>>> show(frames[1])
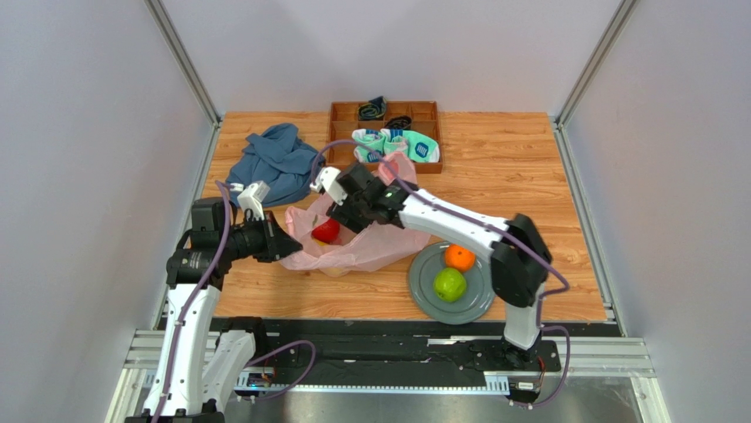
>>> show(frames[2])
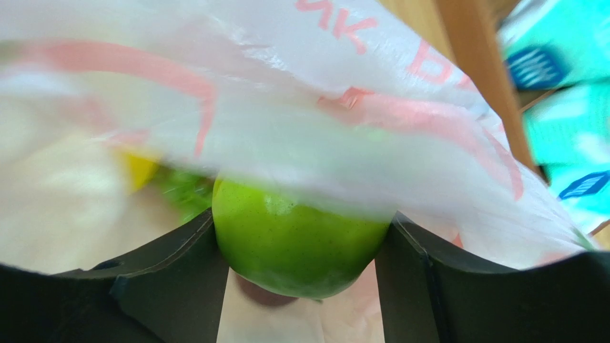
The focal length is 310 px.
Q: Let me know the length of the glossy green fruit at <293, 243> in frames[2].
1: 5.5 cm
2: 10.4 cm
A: 1
